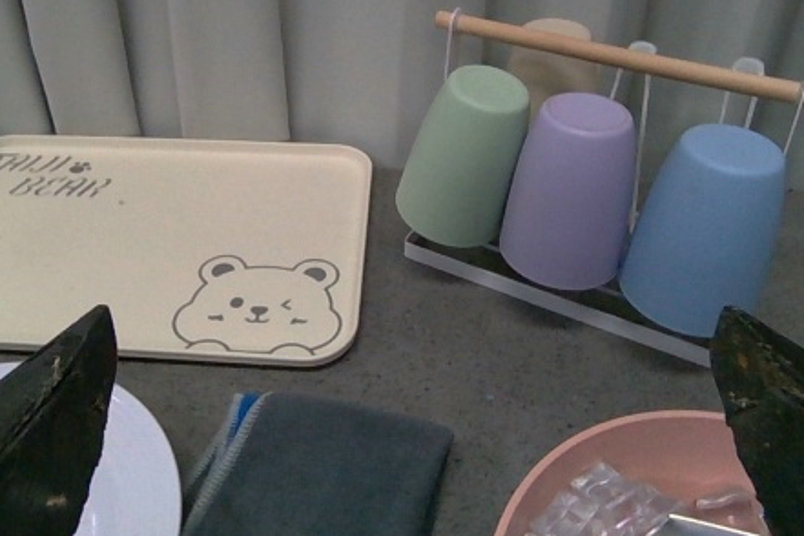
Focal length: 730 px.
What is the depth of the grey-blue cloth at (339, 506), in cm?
38.3
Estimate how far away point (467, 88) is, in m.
0.456
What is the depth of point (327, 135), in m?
0.697
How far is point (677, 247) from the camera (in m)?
0.403
